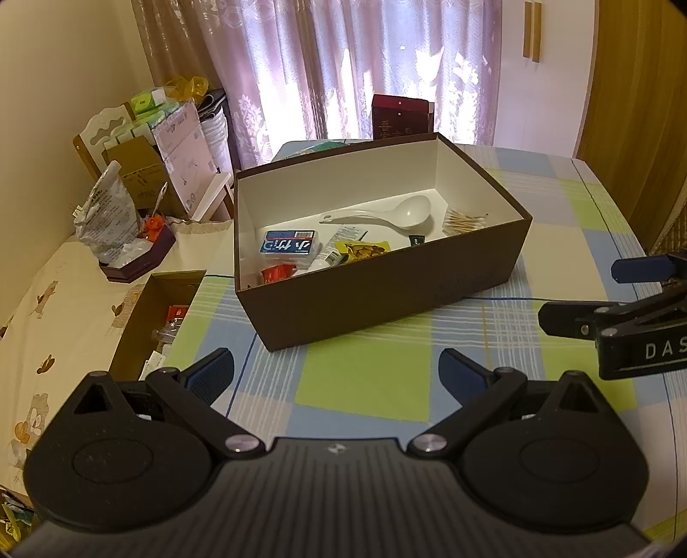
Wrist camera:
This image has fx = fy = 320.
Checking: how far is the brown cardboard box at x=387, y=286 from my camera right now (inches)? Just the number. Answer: 13.5
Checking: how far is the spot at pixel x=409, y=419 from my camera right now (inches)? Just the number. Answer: 12.1
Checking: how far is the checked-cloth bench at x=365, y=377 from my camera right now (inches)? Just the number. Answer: 13.7
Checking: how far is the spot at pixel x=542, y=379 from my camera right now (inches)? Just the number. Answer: 12.2
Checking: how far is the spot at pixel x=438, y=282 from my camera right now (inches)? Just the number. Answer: 14.3
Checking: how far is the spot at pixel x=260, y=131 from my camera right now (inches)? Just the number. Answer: 64.5
